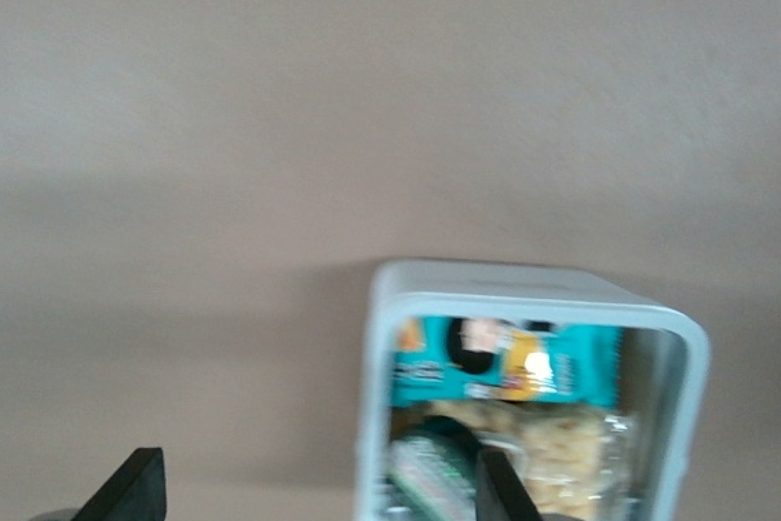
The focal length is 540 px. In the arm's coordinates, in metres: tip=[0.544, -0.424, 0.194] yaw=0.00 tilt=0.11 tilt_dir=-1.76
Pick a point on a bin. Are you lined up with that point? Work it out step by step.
Bin: at (384, 416)
Going straight down, the gripper lands at: (344, 320)
Gap right in the image ~ 0.022 m
Gap up in the image ~ -0.015 m
Image right, in the arm's axes = (cos(yaw), sin(yaw)) = (cos(0.00), sin(0.00)) = (1.000, 0.000)
Image up, in the arm's axes = (-sin(yaw), cos(yaw)) = (0.000, 1.000)
Move = gap right * image right + gap up * image up = 0.022 * (1.000, 0.000) + (-0.015) * (0.000, 1.000) = (0.022, -0.015) m
Goal = tip + move = (0.544, -0.424) + (0.022, -0.015) = (0.566, -0.439) m
Distance to move = sqrt(0.022**2 + (-0.015)**2) = 0.027 m
Lined up (within 0.02 m)? 0.027 >= 0.02, so no
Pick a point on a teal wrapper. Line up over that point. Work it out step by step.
Teal wrapper: at (504, 361)
Going straight down, the gripper lands at: (344, 320)
Gap right in the image ~ 0.078 m
Gap up in the image ~ 0.008 m (measured parallel to the ground, though from here the point appears below the landing spot)
Image right, in the arm's axes = (cos(yaw), sin(yaw)) = (cos(0.00), sin(0.00)) = (1.000, 0.000)
Image up, in the arm's axes = (-sin(yaw), cos(yaw)) = (0.000, 1.000)
Move = gap right * image right + gap up * image up = 0.078 * (1.000, 0.000) + 0.008 * (0.000, 1.000) = (0.078, 0.008) m
Goal = tip + move = (0.544, -0.424) + (0.078, 0.008) = (0.622, -0.416) m
Distance to move = sqrt(0.078**2 + 0.008**2) = 0.078 m
Lined up before moving (within 0.02 m)? 0.078 >= 0.02, so no
